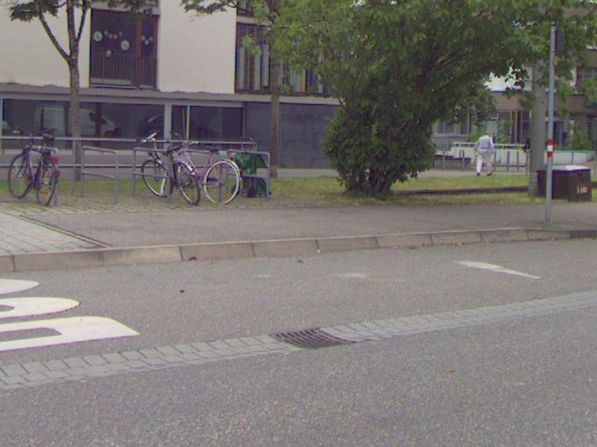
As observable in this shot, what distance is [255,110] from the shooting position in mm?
30238

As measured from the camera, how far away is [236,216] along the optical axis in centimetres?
1196

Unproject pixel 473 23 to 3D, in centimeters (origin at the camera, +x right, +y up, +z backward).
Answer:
(282, 318, -1515)

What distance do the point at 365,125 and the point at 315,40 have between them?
12.3ft

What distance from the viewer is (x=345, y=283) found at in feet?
29.5

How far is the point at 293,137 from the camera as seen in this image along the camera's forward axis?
31450 millimetres

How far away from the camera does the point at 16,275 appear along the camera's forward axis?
8.16 metres

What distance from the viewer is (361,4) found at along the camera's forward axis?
13831 millimetres

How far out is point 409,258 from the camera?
10.8 metres

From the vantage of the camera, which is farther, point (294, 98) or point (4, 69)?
point (294, 98)

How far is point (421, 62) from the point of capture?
54.7 feet

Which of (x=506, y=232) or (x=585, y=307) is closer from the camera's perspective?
(x=585, y=307)

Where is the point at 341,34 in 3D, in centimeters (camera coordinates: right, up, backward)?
(75, 322, -1596)

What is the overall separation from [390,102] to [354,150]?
105cm

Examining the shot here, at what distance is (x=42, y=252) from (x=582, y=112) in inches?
2659

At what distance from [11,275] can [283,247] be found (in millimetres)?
3584

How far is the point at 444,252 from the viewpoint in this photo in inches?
441

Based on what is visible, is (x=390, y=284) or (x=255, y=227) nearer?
(x=390, y=284)

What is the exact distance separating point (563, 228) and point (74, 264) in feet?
27.2

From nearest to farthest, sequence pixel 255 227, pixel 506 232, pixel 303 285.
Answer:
pixel 303 285
pixel 255 227
pixel 506 232

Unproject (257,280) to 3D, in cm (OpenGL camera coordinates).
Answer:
(-41, -51, -866)

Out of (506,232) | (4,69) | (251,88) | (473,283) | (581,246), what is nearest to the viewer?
(473,283)

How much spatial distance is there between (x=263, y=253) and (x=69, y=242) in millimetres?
2317
